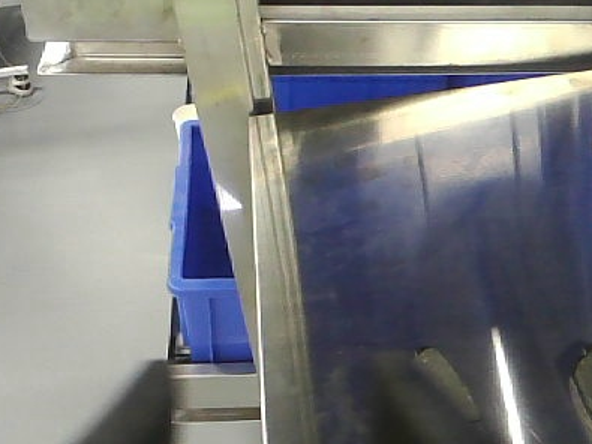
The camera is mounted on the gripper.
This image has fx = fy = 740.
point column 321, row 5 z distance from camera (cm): 60
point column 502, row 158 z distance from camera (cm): 53
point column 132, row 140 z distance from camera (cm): 196
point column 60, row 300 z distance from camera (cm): 154
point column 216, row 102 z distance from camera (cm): 60
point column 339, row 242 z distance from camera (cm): 48
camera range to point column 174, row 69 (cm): 64
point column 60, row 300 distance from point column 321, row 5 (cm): 112
